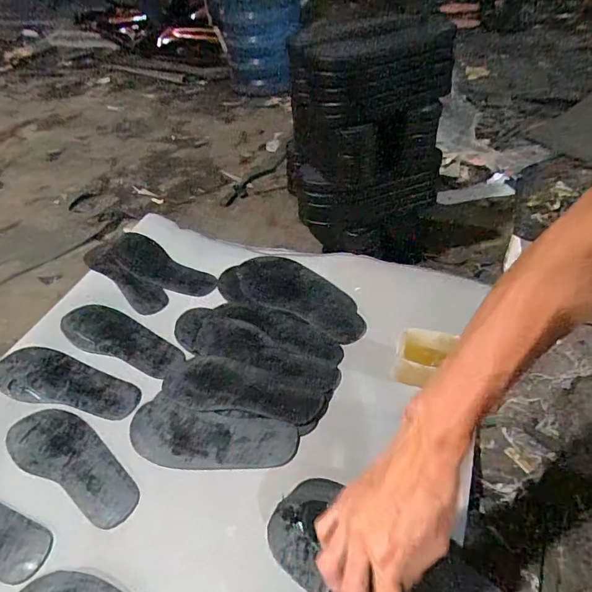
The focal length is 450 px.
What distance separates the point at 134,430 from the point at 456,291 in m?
0.53

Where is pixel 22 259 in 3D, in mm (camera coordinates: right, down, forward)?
(-548, -74, 909)

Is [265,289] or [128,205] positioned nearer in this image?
[265,289]

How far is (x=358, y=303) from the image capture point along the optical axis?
2.533ft

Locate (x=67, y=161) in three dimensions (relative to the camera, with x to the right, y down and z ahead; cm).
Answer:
(-55.0, -32.3, 109.4)

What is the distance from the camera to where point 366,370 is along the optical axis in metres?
0.68

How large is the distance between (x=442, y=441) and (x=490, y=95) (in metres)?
1.11

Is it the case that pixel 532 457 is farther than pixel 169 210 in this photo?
No

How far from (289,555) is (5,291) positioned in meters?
0.72

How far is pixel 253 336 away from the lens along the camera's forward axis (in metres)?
0.73

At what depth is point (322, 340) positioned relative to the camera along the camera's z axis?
72.8 centimetres

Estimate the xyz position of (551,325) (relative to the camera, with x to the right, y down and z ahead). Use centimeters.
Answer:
(20.4, 2.4, 36.3)

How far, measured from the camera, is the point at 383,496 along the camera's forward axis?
1.169 feet

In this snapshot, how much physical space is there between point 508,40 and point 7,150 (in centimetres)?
125.4

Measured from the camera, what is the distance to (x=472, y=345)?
38.5 cm

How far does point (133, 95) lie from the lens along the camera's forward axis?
1430 millimetres

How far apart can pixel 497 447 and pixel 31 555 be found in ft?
1.92

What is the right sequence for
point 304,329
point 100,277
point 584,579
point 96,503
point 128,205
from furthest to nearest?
point 128,205, point 100,277, point 304,329, point 96,503, point 584,579

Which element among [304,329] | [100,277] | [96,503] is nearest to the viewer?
[96,503]

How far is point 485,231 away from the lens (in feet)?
2.83

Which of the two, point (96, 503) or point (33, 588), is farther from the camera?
point (96, 503)

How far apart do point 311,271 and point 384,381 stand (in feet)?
0.83

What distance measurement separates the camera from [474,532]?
1.639ft
